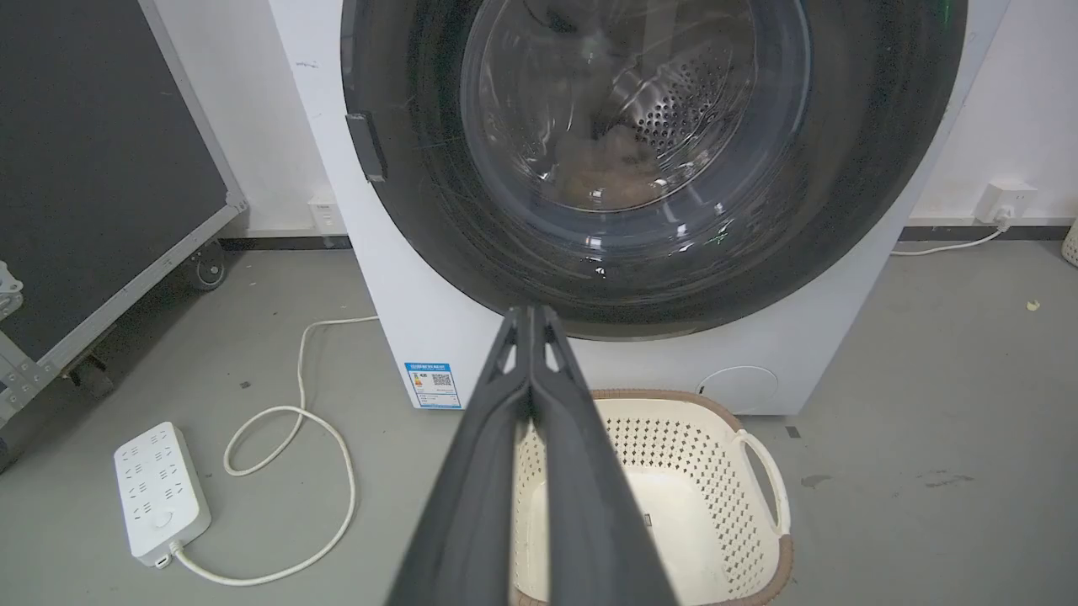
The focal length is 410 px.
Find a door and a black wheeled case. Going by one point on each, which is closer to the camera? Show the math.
Door: pixel (439, 210), depth ~ 41.4 cm
Black wheeled case: pixel (93, 151), depth ~ 70.9 cm
Compare the depths: 41.4 < 70.9
Closer to the camera: door
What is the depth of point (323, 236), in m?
1.16
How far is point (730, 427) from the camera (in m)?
0.49
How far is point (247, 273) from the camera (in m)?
1.11
